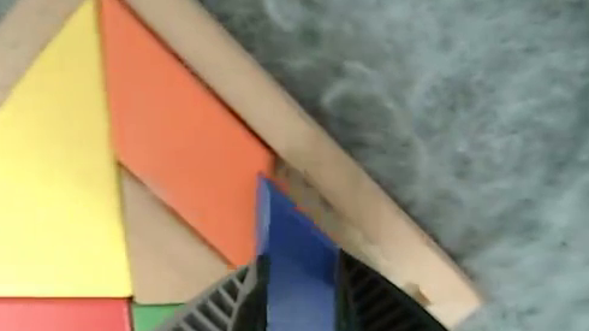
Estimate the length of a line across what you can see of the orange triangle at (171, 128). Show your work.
Physical span ≈ 2.5 cm
Opposite edges: (129, 172), (208, 90)
Span in the image = √((208 - 129)² + (172 - 90)²) = 114 px
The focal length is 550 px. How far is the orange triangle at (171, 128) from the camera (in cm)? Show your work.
Distance from the camera = focal length · physical span / span in the image = 550 · 2.5 / 114 = 12.1 cm
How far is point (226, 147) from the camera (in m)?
0.117
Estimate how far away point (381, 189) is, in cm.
13.0
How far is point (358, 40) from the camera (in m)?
0.119
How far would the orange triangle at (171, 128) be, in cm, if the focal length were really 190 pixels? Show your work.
Distance from the camera = focal length · physical span / span in the image = 190 · 2.5 / 114 = 4.2 cm
